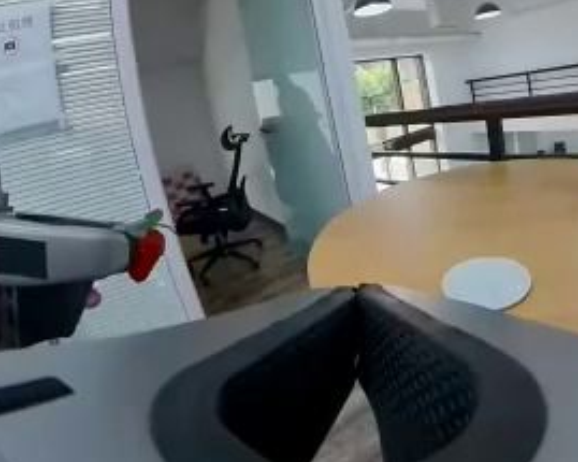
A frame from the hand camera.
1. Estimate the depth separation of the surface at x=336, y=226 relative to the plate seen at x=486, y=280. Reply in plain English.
Something like 1.5 feet.
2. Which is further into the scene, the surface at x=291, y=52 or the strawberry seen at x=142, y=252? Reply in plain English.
The surface at x=291, y=52 sits farther back.
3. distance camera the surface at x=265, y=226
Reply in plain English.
About 11.1 feet from the camera.
